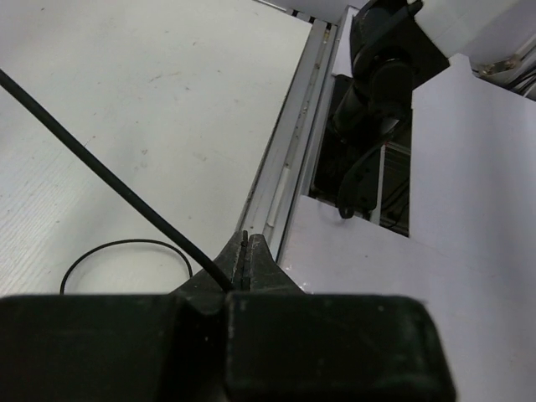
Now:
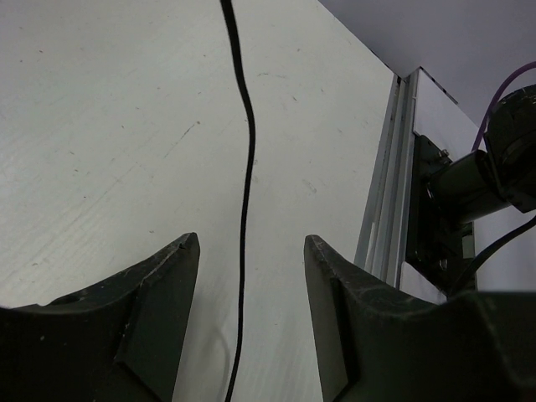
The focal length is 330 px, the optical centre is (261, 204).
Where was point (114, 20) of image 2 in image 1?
[21, 84]
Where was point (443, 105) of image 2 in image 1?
hidden
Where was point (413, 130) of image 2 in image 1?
[331, 72]
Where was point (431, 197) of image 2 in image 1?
[336, 131]
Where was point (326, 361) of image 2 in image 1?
on the gripper
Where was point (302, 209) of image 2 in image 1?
[191, 177]
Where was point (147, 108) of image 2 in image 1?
[51, 139]
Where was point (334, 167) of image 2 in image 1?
[228, 134]
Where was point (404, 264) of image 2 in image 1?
[301, 197]
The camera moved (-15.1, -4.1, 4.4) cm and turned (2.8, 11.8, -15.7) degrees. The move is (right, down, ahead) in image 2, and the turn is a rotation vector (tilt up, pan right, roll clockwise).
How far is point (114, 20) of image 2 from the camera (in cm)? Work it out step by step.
In image 1: (21, 84)
Lens distortion: small
Without the rotation = (21, 84) rotated by (-2.8, -11.8, 15.7) degrees = (-44, 2)
Parallax in x = -44 − 114 = -158 px
Pixels from centre = -44 − 261 = -305 px
Depth = (focal length × move right − pixels from centre × move ahead) / parallax = (330 × (-15.1) − (-305) × 4.4) / (-158) = (-4983 − (-1342)) / (-158) = -3641 / (-158) = 23.0 cm
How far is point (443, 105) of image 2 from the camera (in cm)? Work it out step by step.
In image 1: hidden, so can't triangulate
Depth ≈ 52.5 cm
